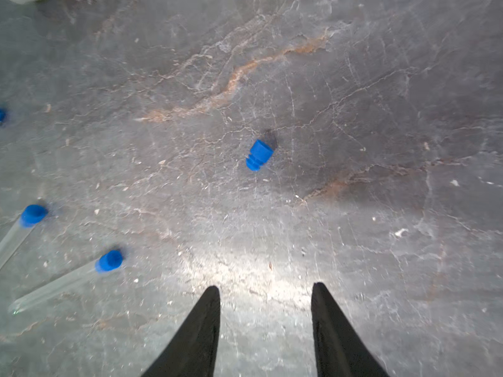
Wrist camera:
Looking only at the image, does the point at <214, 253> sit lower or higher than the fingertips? Higher
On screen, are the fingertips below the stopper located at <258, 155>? Yes
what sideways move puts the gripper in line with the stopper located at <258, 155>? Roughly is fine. 5 millimeters to the left
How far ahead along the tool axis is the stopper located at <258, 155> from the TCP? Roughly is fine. 90 millimeters
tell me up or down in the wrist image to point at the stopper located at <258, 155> Up
